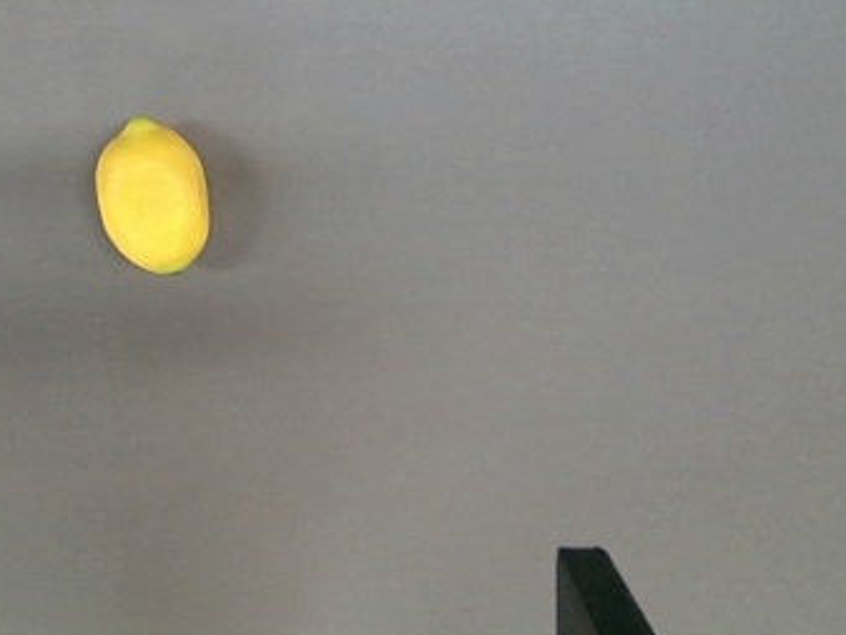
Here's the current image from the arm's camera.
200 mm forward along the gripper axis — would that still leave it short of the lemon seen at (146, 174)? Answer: yes
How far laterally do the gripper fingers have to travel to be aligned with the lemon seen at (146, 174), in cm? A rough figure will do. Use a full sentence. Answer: Measured sideways from the fingers, the position of the lemon seen at (146, 174) is 9 cm left.
